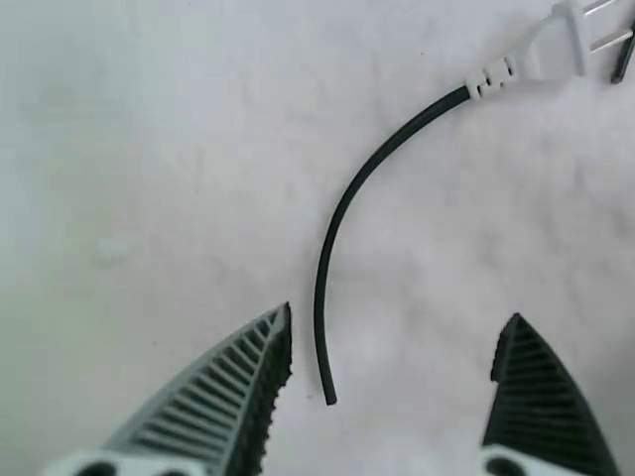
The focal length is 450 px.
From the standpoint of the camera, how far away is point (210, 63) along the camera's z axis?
0.17 metres

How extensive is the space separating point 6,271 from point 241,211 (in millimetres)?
96

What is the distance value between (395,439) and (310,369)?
1.45 inches

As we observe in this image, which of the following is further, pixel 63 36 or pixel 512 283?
pixel 63 36

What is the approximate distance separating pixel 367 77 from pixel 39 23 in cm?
13.2

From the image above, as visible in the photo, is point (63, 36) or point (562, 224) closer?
point (562, 224)

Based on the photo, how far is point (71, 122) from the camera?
0.566 feet

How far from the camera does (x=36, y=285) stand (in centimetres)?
17.1

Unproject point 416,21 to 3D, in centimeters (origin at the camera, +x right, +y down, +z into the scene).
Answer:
(3.4, -7.6, 15.7)

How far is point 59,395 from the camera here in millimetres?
168

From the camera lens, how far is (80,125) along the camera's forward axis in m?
0.17

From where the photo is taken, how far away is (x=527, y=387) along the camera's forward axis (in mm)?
96

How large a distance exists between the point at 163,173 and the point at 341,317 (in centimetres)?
8.4

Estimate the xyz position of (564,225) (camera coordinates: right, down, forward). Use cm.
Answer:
(8.1, -0.5, 15.0)

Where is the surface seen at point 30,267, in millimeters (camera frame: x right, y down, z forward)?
(-110, 11, 172)

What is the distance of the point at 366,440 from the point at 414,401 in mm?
21

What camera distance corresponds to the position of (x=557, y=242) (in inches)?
5.89

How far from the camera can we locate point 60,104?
6.84 inches

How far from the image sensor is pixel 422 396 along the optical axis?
0.496 ft
